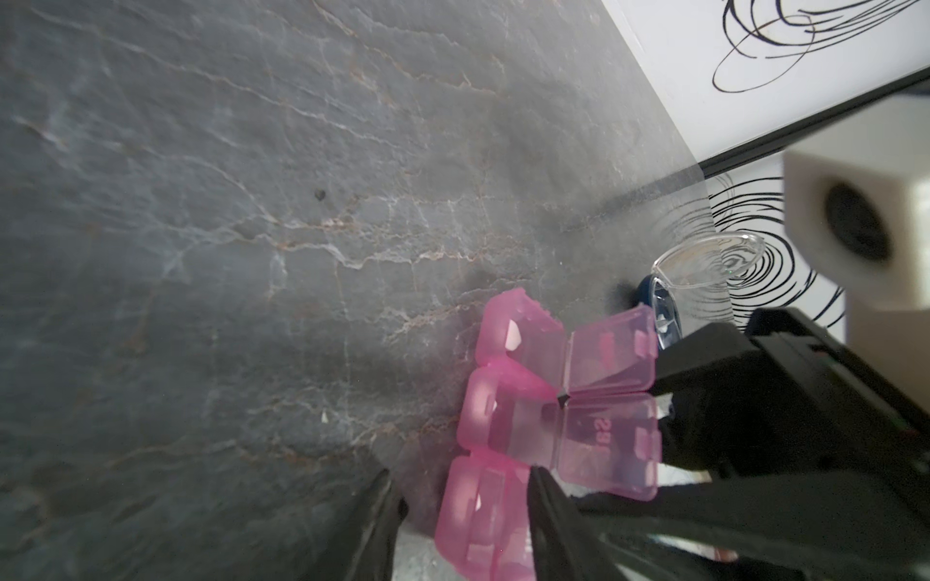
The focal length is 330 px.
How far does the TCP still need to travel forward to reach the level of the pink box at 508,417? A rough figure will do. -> around 2 centimetres
